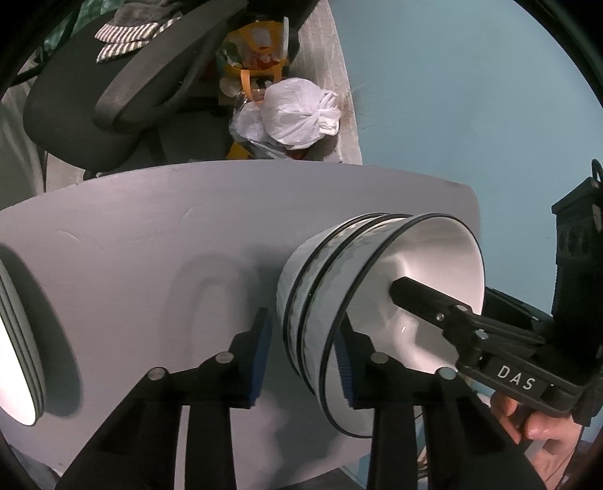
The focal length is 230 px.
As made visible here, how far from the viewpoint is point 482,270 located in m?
0.103

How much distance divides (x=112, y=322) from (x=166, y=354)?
4.7 cm

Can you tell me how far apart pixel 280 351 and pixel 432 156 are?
14.54 inches

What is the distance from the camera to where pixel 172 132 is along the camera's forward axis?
2.088ft

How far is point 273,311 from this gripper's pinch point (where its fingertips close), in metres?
0.039

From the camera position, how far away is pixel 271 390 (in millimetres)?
170

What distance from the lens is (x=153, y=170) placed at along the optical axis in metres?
0.123

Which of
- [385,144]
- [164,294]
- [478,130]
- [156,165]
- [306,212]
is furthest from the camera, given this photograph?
[156,165]

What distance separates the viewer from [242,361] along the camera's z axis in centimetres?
7.6

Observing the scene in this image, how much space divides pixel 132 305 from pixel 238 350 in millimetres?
101

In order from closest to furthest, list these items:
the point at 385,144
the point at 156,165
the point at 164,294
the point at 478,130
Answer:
the point at 164,294 < the point at 478,130 < the point at 385,144 < the point at 156,165

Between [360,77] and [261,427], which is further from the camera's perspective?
[360,77]

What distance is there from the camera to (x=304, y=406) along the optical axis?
7.28 inches

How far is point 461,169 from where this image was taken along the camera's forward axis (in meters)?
0.273

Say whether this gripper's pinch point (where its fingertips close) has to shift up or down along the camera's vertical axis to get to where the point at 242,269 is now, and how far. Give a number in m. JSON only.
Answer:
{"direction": "up", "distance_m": 0.024}

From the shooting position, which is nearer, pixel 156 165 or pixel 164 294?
pixel 164 294

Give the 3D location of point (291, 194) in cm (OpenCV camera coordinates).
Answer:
(-0.6, -4.2, 16.0)

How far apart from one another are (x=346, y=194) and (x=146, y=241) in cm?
15.0

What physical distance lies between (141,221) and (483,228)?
1.286 ft

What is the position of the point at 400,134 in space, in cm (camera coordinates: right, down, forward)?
(19.3, -23.0, 37.3)

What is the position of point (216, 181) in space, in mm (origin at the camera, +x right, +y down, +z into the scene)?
(-55, -48, 140)

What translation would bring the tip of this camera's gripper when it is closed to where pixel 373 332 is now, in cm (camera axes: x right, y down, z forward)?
(4.8, 1.6, 0.9)

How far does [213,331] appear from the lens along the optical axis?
0.149m

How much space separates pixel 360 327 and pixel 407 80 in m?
0.440

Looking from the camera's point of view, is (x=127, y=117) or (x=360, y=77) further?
(x=360, y=77)

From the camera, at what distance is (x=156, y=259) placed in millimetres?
130

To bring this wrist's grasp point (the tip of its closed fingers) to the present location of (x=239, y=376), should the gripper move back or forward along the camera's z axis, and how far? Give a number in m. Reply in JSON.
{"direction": "back", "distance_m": 0.061}
